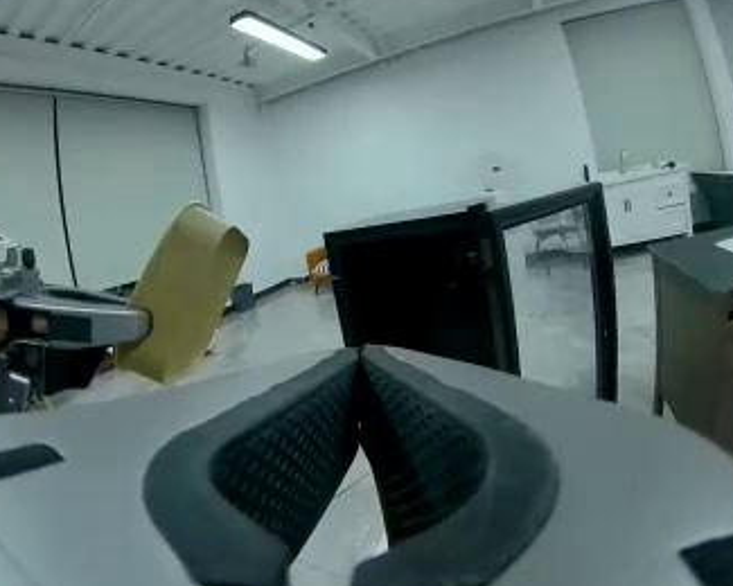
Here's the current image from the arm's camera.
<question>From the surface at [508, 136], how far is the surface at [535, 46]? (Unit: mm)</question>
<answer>Just about 1055 mm.</answer>
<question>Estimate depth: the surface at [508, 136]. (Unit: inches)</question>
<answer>124.5 in from the camera.</answer>
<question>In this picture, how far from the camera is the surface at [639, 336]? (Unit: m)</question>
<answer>1.705 m from the camera.</answer>
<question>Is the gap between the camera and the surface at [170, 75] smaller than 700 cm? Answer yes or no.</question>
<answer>Yes.</answer>
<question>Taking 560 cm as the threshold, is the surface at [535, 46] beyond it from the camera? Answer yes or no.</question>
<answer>No.</answer>
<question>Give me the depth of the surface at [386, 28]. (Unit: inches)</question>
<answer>That's 116.1 in.</answer>
